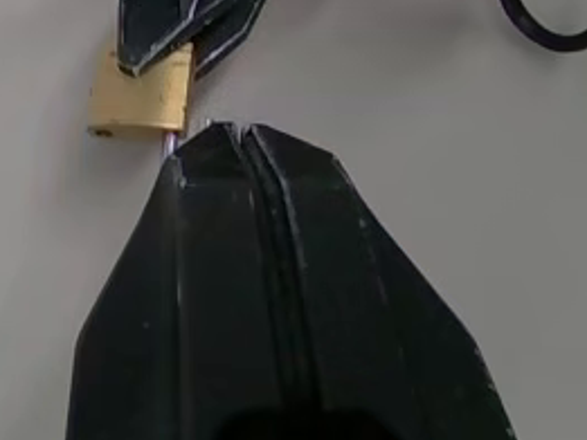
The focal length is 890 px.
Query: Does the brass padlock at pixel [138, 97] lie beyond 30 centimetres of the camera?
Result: No.
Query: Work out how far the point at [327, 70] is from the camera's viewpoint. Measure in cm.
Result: About 25.3 centimetres.
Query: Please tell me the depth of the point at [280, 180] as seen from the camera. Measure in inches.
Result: About 3.1 inches.
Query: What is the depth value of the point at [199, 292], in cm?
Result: About 6.8 centimetres.
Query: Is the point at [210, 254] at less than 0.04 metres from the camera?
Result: No.
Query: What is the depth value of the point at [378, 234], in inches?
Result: About 3.0 inches.
